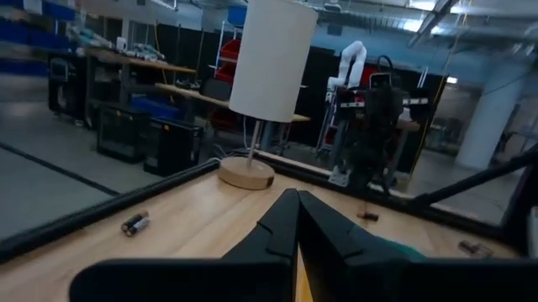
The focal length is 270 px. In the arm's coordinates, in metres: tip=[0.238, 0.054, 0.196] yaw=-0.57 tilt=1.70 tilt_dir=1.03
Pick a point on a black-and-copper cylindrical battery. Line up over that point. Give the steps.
Black-and-copper cylindrical battery: at (128, 225)
Spot straight below the gripper: below the picture
Error right in the picture ≈ -0.182 m
Error up in the picture ≈ 0.262 m
Picture right, in the arm's axes = (cos(yaw), sin(yaw)) = (cos(-0.57), sin(-0.57)) = (0.842, -0.540)
Picture up, in the arm's axes = (-sin(yaw), cos(yaw)) = (0.540, 0.842)
Move = error right × picture right + error up × picture up = -0.182 × (0.842, -0.540) + 0.262 × (0.540, 0.842) = (-0.012, 0.319) m
Goal = tip + move = (0.238, 0.054) + (-0.012, 0.319) = (0.226, 0.373) m
Length of the move = √((-0.012)² + 0.319²) = 0.319 m
Lined up before the move (within 0.02 m)? 0.319 ≥ 0.02, so no
